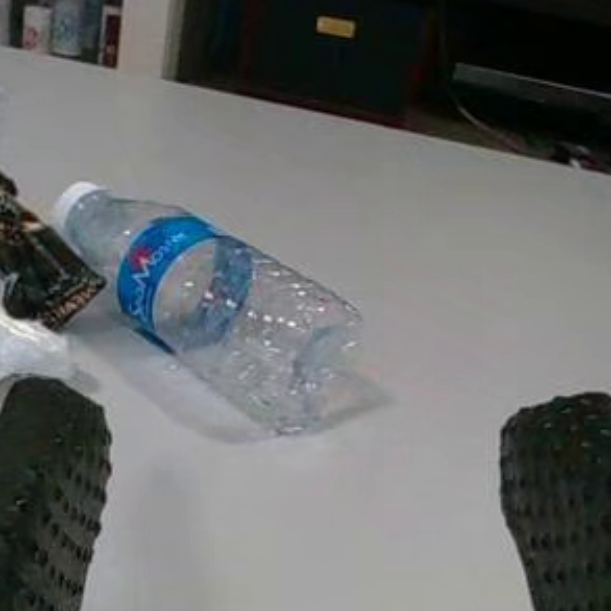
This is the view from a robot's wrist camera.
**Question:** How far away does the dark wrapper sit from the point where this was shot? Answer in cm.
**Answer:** 33.2 cm

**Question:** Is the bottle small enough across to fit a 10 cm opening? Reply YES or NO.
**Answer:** YES

